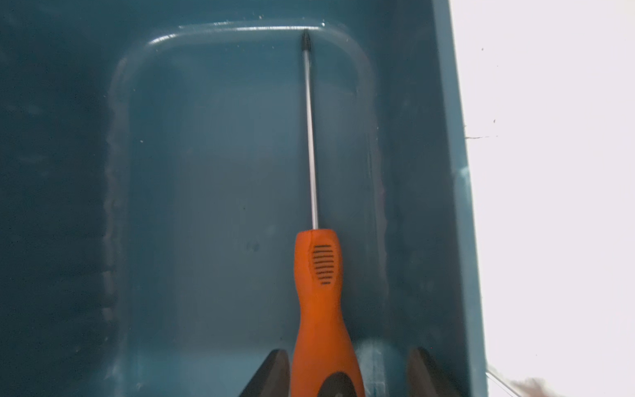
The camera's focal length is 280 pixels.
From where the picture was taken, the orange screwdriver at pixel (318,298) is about 11 cm away.
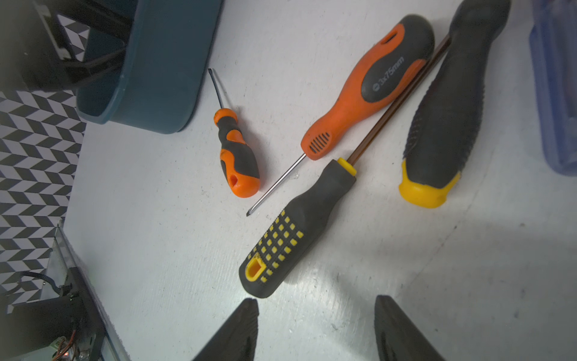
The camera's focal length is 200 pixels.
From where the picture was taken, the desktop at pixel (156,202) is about 24 cm away.
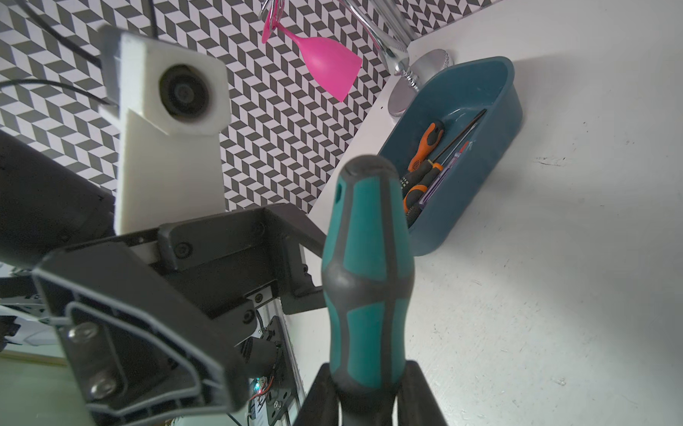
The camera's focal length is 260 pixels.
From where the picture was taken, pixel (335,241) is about 7 cm away.
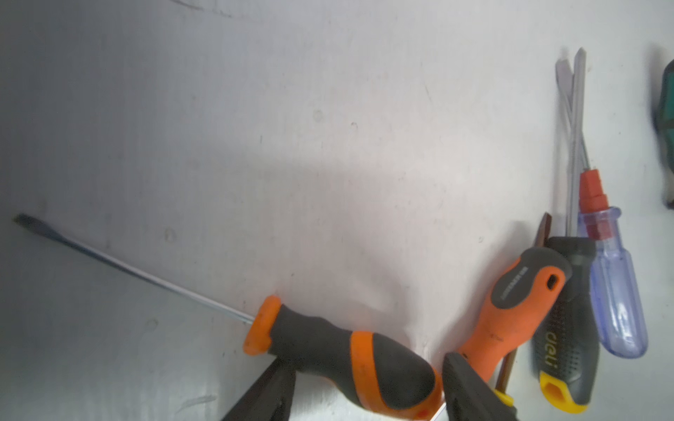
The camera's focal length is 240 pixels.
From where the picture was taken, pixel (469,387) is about 7 cm away.
